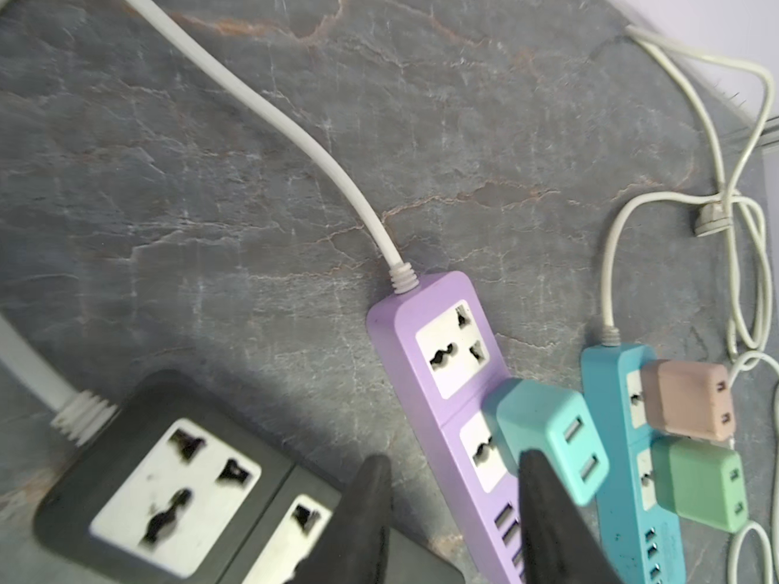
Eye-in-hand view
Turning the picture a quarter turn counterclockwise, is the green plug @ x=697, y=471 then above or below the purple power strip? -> above
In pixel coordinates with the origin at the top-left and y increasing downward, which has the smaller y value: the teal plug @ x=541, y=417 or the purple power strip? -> the purple power strip
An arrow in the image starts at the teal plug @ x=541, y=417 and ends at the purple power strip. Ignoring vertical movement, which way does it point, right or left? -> left
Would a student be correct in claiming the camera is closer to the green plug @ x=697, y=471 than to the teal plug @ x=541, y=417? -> no
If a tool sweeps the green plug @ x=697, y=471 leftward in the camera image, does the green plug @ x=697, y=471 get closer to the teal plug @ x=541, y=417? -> yes
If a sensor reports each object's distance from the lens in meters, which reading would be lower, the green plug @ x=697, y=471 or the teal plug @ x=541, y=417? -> the teal plug
